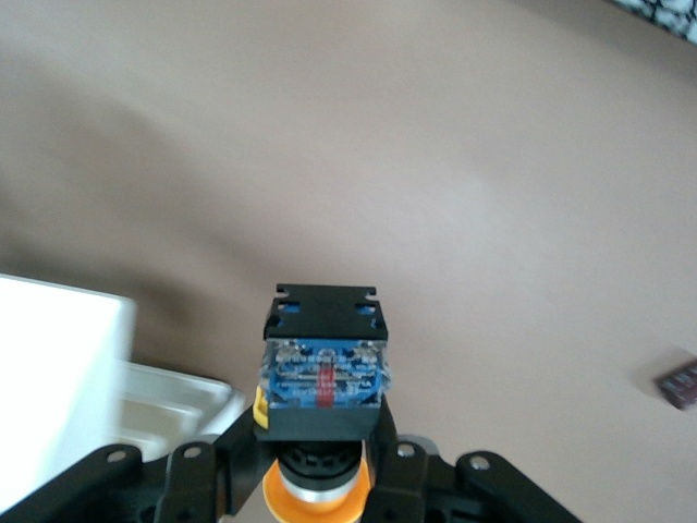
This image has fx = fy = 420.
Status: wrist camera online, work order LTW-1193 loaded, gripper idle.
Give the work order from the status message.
LTW-1193
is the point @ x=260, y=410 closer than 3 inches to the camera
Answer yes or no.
No
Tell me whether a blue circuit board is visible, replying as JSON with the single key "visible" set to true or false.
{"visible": true}
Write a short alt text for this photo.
A black gripper with a blue circuit board and an orange part reaches over a plain, pale surface.
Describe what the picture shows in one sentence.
A pale surface is seen from above, with black mechanical parts and a blue circuit board at the bottom, white objects at the lower left, a small dark object at the right edge and a patterned item in the top right corner.
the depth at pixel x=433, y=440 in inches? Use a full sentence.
Pixel x=433, y=440 lies at roughly 17.4 inches from the camera.
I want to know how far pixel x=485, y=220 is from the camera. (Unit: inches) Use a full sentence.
Pixel x=485, y=220 sits 16.8 inches from the camera.
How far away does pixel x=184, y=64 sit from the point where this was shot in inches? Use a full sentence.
Pixel x=184, y=64 is at a depth of 17.2 inches.
